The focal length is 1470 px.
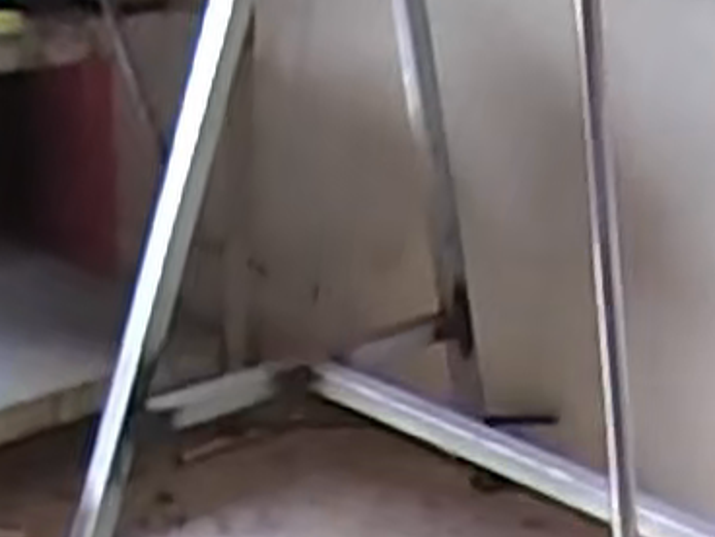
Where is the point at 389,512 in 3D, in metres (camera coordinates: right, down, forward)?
(0.036, 0.272, 1.625)

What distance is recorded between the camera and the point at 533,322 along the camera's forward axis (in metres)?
1.59

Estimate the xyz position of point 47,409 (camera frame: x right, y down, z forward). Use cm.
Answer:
(-33.7, 15.4, 159.8)

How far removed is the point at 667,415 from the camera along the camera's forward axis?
1.57m

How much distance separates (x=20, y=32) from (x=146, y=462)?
1.664ft

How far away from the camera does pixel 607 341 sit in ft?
4.92

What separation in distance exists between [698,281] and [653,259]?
68 millimetres

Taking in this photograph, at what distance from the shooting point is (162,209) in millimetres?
1849

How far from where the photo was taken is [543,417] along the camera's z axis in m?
1.67

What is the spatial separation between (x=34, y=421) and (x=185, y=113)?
40.5 centimetres

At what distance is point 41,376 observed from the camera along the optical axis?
5.348ft

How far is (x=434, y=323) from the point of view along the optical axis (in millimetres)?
1573

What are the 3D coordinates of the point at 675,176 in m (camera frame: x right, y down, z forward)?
(0.300, -0.087, 1.392)

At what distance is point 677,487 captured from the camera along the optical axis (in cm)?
163.7

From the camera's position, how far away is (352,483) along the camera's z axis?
5.432 ft
